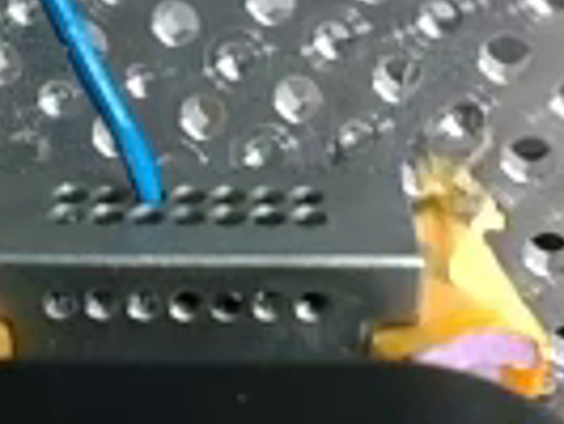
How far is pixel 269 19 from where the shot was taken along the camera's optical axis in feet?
0.793

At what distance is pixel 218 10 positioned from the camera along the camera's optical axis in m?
0.243

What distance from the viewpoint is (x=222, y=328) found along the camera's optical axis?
126mm

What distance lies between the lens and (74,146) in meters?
0.262

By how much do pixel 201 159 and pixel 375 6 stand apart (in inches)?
1.90

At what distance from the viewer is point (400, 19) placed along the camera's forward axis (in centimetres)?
23.7

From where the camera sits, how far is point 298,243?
0.407 ft

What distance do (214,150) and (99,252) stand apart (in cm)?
13.4

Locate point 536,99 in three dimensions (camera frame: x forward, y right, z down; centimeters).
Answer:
(23.8, 4.7, -2.1)

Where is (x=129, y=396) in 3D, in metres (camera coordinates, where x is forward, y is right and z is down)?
(0.088, -0.011, 0.013)

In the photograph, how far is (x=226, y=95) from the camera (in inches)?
9.85

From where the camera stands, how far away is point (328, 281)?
12.3cm

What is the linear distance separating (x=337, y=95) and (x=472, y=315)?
4.81 inches

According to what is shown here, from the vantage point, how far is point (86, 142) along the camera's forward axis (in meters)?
0.261

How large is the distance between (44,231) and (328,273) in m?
0.029

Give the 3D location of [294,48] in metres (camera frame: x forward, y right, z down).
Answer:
(0.243, 0.002, -0.031)
